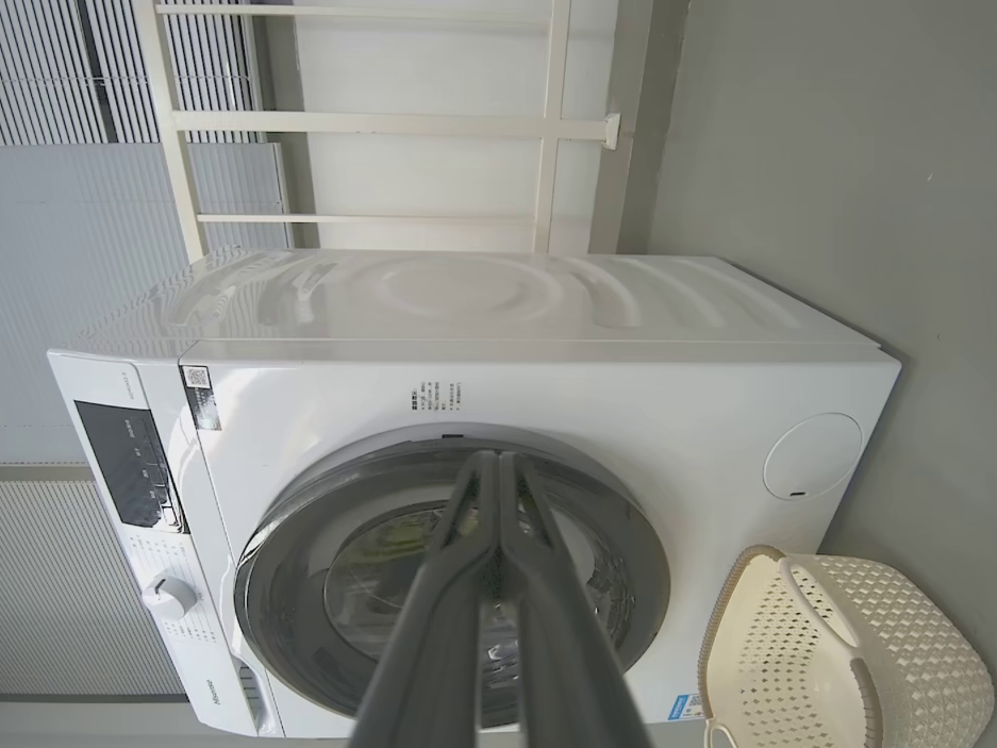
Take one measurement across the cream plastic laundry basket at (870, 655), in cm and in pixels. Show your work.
Real size ≈ 27.8 cm
Endpoints: (701, 655), (977, 655)
Size in the image = 977 − 701 = 276 px
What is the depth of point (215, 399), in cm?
45.1
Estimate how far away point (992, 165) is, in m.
0.414
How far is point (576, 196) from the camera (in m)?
1.165
